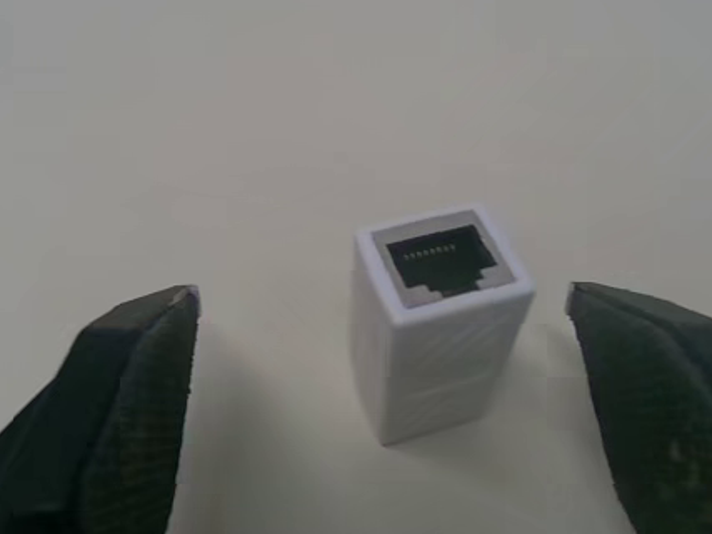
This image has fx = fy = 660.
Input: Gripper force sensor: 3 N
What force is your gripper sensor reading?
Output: It reads 3 N.
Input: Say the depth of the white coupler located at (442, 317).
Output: 0.088 m
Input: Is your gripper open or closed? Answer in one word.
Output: Open
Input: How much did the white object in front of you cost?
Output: I can't tell its price.
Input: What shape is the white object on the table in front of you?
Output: It is a rectangular block with a socket opening in its top.
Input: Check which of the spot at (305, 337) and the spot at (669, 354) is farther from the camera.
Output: the spot at (305, 337)
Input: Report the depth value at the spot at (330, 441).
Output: 0.108 m
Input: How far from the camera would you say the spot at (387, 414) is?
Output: 0.102 m
